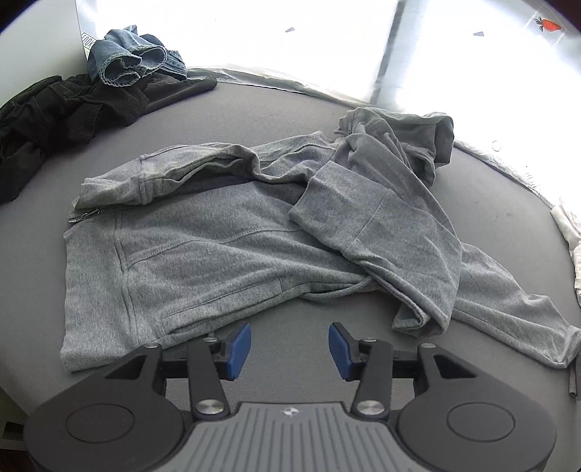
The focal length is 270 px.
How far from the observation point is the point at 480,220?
362 mm

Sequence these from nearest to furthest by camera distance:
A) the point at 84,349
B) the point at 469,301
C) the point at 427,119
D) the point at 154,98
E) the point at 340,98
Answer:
the point at 84,349, the point at 469,301, the point at 427,119, the point at 154,98, the point at 340,98

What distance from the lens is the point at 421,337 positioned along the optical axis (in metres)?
0.24

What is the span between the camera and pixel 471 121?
1.520ft

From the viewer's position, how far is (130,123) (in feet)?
1.34

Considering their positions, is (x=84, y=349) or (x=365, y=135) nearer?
(x=84, y=349)

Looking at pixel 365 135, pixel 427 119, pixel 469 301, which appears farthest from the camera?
pixel 427 119

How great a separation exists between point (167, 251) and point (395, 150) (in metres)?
0.30

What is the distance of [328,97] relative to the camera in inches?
20.64

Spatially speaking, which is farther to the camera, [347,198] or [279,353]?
[347,198]

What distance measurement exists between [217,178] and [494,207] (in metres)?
0.48

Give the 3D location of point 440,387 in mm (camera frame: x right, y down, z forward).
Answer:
(43, 35, 62)

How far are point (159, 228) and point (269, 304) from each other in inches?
6.13

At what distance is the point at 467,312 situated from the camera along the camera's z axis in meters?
0.25

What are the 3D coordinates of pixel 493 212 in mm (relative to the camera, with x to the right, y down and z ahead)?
(373, -97, 385)

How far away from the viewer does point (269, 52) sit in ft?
1.63

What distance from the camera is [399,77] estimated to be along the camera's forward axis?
0.44 m

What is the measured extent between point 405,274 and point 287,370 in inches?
5.86

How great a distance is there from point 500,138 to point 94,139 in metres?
0.90

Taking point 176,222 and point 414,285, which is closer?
point 414,285

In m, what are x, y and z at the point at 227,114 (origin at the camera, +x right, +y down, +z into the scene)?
(-0.116, -0.281, 0.443)

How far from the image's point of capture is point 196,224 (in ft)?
0.93

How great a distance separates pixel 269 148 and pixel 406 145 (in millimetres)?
207
